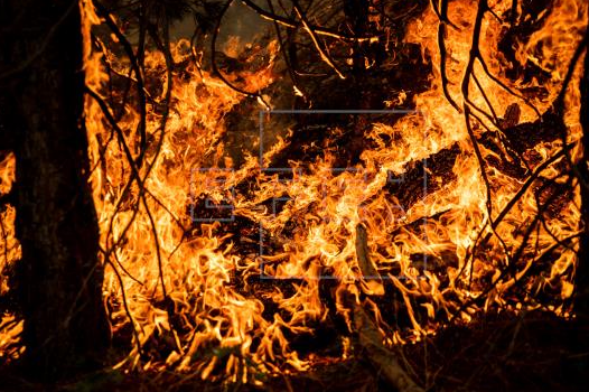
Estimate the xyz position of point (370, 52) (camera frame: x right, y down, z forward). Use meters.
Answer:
(1.15, -2.19, 6.99)

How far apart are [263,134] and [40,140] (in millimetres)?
7531

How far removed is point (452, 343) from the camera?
2.55 m

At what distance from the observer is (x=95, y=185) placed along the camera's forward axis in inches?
101

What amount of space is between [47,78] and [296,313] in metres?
2.19

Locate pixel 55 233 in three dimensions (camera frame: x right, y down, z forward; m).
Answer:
(-1.25, 0.20, 2.37)

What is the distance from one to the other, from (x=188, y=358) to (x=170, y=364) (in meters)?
0.12

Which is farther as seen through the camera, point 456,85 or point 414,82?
point 414,82

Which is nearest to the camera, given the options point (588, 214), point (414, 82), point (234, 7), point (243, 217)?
point (588, 214)

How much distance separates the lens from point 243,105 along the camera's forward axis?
1033cm

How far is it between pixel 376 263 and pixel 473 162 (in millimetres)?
1155

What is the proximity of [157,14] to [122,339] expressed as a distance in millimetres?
2017

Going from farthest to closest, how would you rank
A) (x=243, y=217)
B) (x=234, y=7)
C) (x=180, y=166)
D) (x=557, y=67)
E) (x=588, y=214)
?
(x=234, y=7)
(x=243, y=217)
(x=180, y=166)
(x=557, y=67)
(x=588, y=214)

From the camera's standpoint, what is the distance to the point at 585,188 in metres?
2.17

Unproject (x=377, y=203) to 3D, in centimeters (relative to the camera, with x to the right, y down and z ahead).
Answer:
(95, 8, 523)

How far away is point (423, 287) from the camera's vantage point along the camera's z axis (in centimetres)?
342

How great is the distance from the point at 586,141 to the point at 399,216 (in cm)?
324

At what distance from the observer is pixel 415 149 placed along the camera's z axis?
515 cm

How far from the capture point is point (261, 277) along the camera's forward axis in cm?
424

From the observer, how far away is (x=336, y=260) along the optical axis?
369cm

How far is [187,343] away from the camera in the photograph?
286cm

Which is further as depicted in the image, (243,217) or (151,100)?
(243,217)
